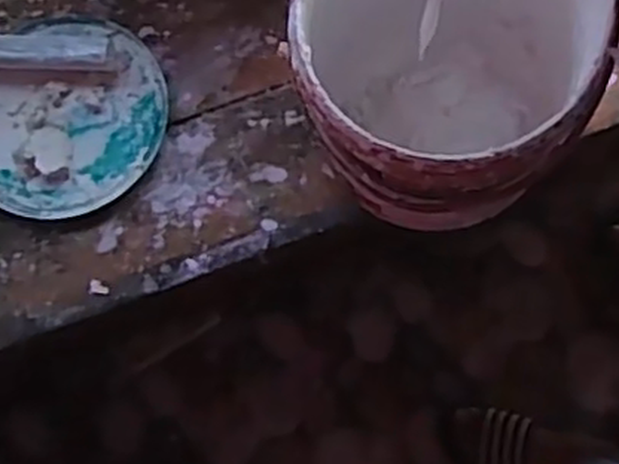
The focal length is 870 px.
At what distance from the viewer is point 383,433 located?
1.32m

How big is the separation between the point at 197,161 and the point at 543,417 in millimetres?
842

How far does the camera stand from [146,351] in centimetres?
133.3

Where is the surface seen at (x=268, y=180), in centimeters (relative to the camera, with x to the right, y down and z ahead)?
(-3.0, -3.8, 64.9)

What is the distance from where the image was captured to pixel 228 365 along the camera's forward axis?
1338mm

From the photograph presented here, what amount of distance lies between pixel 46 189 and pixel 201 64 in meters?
0.15

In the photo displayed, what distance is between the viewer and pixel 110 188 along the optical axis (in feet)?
2.14

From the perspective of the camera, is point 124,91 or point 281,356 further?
point 281,356

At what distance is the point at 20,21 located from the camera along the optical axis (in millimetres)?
698

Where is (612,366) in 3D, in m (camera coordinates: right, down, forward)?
(0.446, 0.198, 1.282)

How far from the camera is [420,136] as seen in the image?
64.8 cm

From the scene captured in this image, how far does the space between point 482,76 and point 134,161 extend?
0.877 feet

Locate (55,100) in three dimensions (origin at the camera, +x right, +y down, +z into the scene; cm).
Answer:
(-19.4, -10.1, 66.8)

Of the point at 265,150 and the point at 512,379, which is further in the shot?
the point at 512,379

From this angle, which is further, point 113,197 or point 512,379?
point 512,379

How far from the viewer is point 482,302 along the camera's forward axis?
4.329 ft

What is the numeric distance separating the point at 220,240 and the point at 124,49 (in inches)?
6.70

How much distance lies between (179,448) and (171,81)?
0.78 metres

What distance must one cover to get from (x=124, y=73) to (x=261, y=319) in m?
0.72

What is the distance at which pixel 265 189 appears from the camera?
0.65m

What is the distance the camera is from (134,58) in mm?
674
